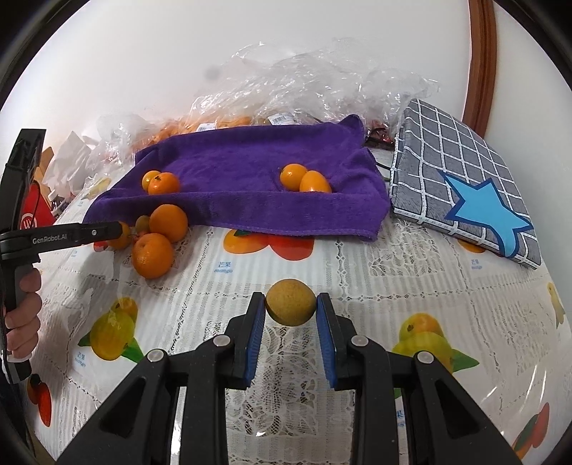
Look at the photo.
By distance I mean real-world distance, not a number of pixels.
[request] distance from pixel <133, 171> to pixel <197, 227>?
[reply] Approx. 18.0 centimetres.
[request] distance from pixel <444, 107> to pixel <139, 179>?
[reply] Approx. 69.1 centimetres.
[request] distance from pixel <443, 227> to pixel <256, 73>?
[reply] Approx. 44.8 centimetres.
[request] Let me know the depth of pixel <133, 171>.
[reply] Approx. 26.3 centimetres.
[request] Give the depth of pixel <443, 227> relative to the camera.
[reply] Approx. 18.7 centimetres.
